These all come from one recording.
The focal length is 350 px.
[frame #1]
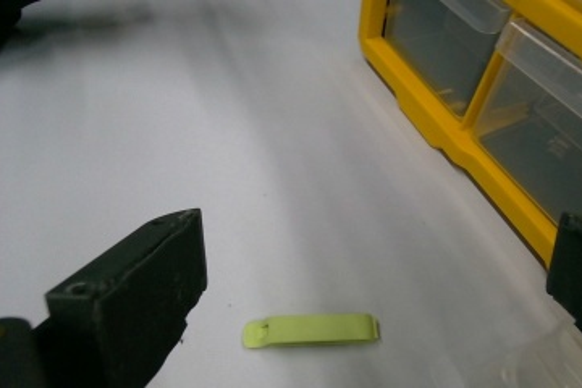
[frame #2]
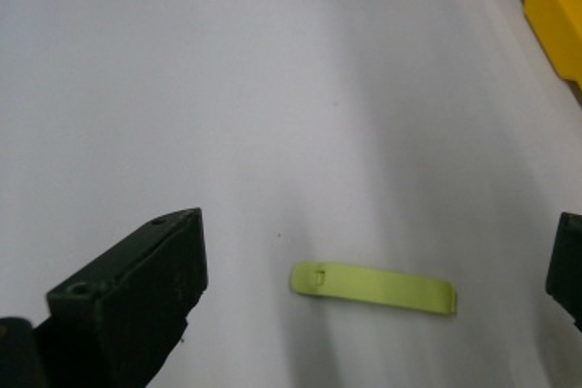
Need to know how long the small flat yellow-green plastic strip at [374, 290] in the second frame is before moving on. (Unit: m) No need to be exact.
0.07
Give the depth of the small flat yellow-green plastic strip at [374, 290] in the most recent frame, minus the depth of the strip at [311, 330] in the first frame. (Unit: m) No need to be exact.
-0.03
